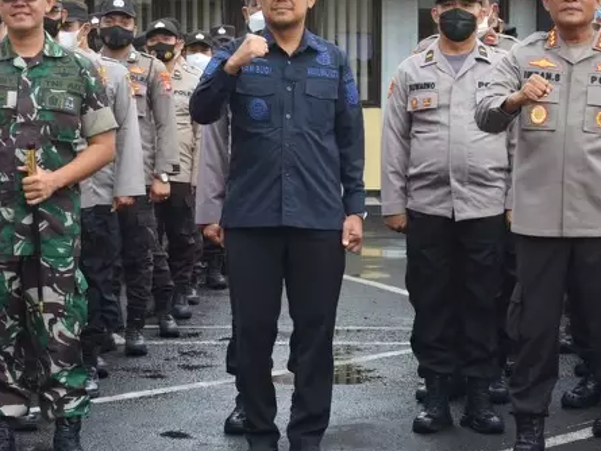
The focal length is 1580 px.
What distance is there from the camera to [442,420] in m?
8.25

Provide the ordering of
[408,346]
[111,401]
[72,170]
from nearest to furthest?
[72,170] < [111,401] < [408,346]

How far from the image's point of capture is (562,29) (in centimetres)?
730

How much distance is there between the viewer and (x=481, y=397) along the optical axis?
8290 mm

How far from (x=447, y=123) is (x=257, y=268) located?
1641 mm

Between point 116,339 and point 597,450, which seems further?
point 116,339

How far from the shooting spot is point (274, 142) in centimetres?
723

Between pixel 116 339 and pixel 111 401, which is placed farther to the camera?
pixel 116 339

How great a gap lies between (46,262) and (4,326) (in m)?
0.37

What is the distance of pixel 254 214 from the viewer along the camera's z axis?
7.26 metres

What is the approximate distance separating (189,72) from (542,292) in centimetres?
694

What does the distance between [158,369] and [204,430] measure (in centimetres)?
188

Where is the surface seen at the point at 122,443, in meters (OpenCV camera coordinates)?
(-0.89, 1.09, 7.92)

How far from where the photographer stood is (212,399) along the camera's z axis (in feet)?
29.7

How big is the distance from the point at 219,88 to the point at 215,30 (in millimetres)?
10204

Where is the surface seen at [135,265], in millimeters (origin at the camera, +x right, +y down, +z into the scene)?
(-1131, 273, 10838)

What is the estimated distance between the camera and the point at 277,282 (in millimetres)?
7387

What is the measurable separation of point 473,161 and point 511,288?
4.33ft

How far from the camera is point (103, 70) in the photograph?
934 centimetres

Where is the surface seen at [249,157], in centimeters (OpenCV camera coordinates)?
(-24, -32, 730)

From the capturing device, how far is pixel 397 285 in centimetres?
1418

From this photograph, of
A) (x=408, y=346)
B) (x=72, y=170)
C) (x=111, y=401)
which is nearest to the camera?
(x=72, y=170)

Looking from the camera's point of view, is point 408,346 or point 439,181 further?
point 408,346
